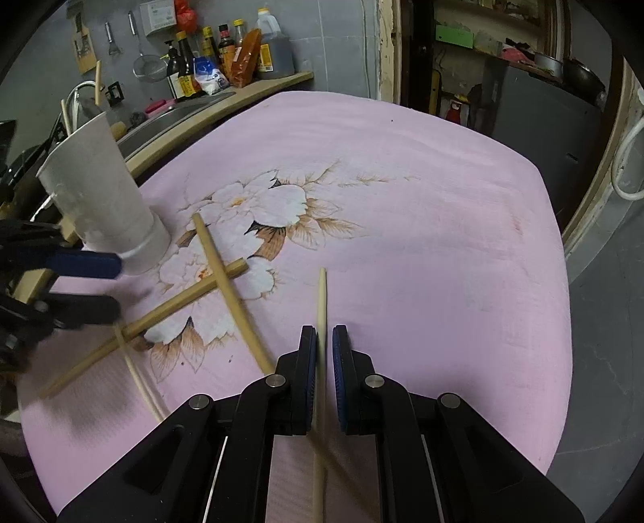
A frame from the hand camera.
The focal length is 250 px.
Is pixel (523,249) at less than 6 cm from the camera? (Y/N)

N

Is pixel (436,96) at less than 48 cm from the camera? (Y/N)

N

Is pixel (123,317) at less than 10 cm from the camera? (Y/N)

N

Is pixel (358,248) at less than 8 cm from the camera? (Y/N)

N

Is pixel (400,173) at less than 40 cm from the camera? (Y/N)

Y

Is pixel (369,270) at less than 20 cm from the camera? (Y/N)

Y

